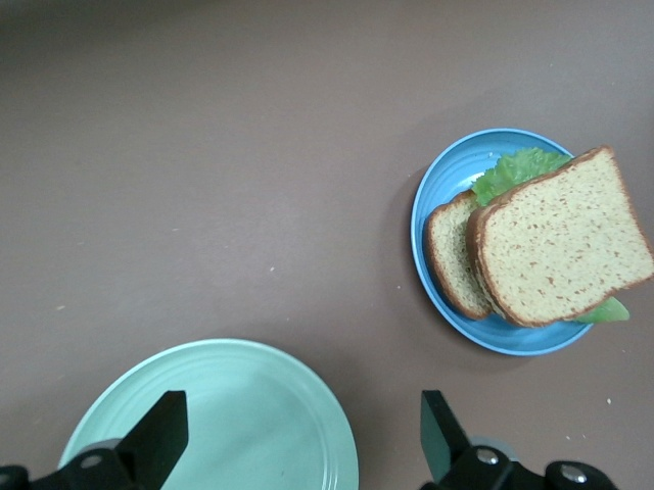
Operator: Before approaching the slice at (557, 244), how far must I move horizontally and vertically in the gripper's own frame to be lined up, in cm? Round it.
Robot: right by 19 cm, up by 5 cm
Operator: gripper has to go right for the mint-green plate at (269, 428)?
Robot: no
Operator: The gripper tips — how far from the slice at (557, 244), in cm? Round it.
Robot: 24 cm
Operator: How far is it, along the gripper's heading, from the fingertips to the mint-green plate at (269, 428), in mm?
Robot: 122 mm
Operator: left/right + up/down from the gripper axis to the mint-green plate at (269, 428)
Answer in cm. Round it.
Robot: left by 4 cm, down by 8 cm
